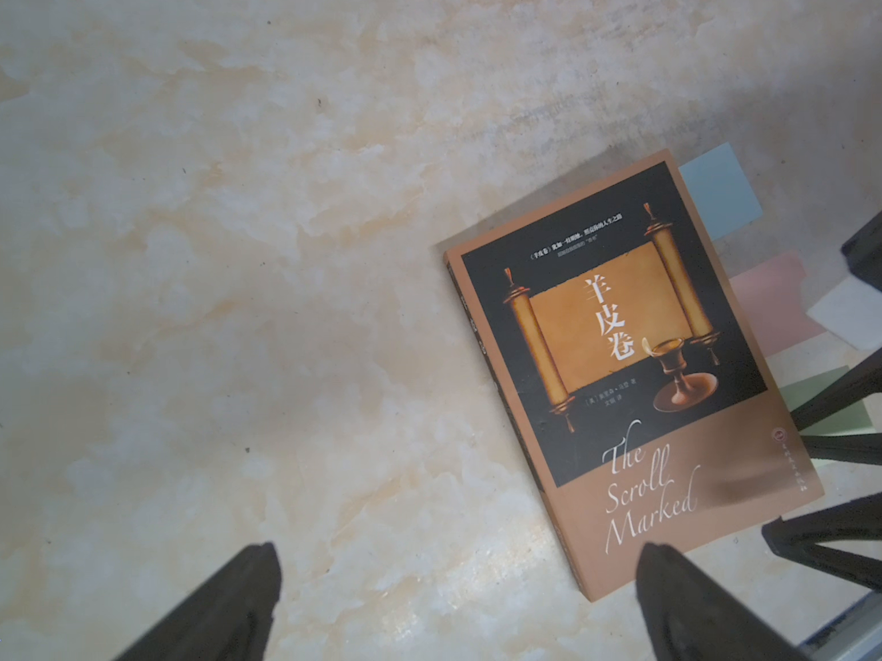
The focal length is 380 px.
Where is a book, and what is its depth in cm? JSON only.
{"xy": [644, 402], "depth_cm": 20.6}
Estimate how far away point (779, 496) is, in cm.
21.1
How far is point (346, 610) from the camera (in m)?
0.20
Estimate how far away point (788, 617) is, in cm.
24.1
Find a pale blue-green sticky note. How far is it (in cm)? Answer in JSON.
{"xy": [720, 190], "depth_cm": 26.3}
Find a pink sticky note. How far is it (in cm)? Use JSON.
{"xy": [766, 287], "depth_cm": 26.4}
